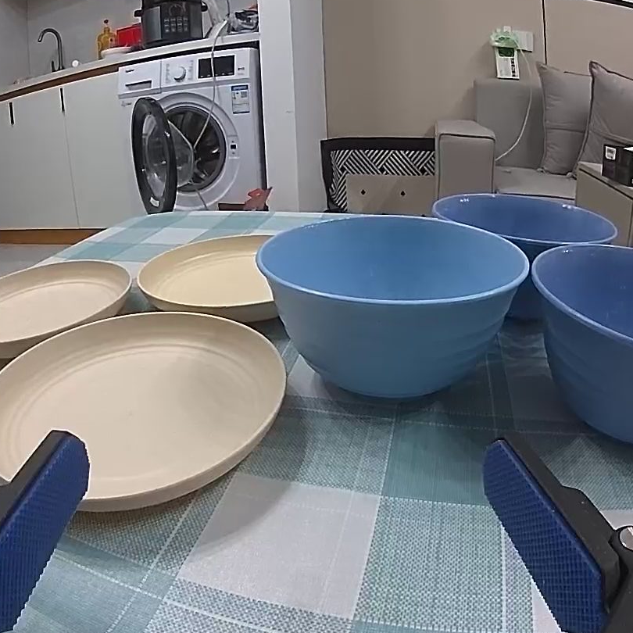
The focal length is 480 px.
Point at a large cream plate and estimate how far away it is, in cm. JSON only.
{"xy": [213, 276], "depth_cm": 51.1}
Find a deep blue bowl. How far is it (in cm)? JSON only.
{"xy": [395, 304], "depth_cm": 21.7}
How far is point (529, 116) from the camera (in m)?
1.740
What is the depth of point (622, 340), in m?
0.175
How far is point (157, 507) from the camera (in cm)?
21.7
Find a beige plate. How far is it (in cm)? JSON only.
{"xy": [169, 399], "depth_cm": 30.0}
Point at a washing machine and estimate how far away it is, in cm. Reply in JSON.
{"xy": [195, 124], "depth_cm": 178.2}
